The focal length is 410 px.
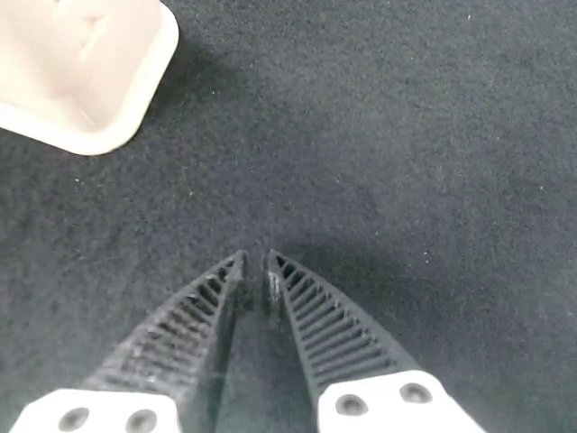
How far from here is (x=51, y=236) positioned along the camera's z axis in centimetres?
13.6

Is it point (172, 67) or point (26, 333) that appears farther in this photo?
point (172, 67)

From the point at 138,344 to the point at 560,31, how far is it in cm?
19.6

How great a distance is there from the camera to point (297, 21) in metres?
0.162

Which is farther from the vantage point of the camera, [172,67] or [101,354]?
[172,67]

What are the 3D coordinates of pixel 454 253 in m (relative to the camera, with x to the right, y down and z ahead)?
(0.059, 0.015, 0.142)

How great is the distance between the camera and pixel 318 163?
0.148 metres

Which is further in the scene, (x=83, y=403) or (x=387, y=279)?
(x=387, y=279)

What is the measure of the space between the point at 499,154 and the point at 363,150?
0.051 metres

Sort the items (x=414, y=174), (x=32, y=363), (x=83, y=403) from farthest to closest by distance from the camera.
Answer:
1. (x=414, y=174)
2. (x=32, y=363)
3. (x=83, y=403)

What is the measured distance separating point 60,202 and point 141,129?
1.44 inches

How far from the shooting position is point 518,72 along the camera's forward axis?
0.162 m

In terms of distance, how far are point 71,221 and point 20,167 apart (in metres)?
0.027

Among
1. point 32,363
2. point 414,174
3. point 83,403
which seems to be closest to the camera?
point 83,403

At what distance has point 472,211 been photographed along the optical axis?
0.147m

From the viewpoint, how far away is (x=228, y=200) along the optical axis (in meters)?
0.143

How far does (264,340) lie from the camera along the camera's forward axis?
12.5 centimetres

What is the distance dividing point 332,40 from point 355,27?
0.011 metres

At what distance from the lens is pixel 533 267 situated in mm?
143

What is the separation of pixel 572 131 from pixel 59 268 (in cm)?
19.1

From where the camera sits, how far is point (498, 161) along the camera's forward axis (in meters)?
0.152

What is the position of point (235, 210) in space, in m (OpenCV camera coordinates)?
(-0.016, 0.000, 0.142)

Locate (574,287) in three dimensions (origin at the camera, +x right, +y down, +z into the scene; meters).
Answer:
(0.101, 0.027, 0.142)
